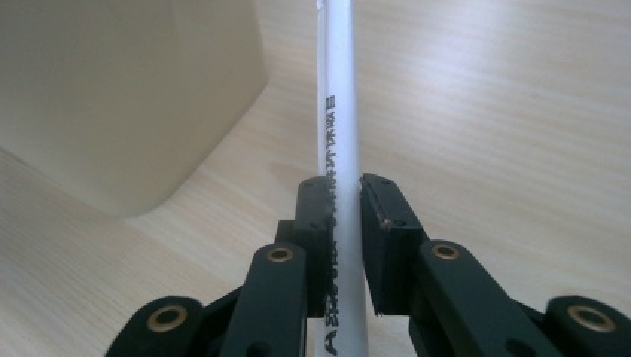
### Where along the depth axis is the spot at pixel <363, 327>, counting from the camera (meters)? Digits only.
0.081

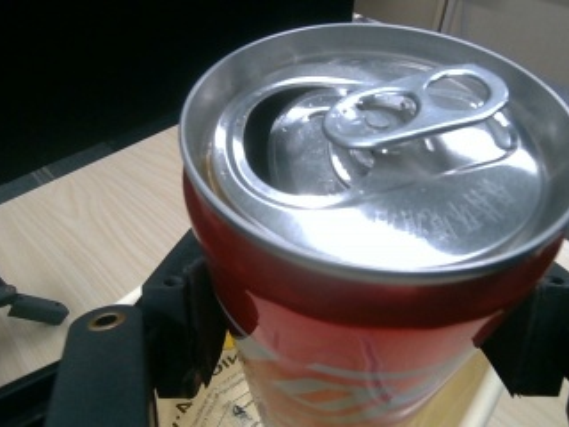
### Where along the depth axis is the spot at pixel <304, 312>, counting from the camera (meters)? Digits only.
0.060

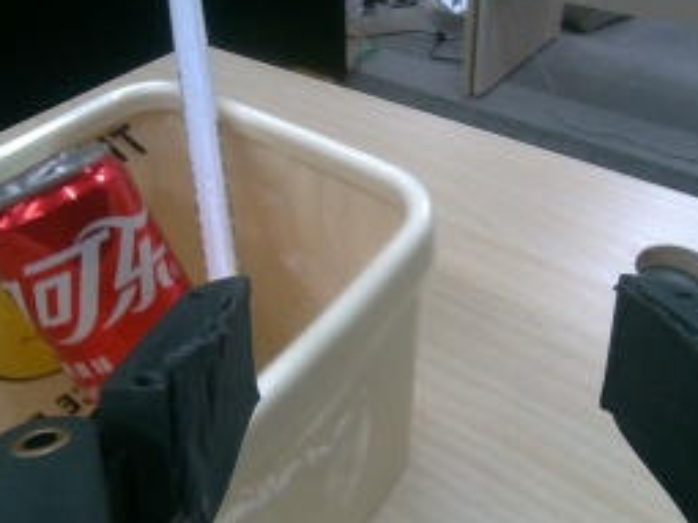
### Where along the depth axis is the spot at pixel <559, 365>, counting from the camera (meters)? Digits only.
0.315

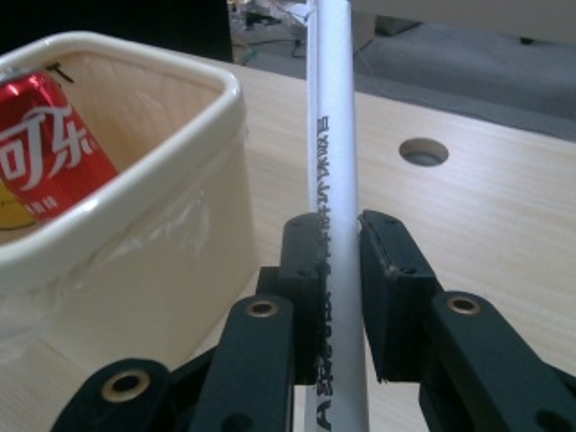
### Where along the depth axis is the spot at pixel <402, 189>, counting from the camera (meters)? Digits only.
0.356

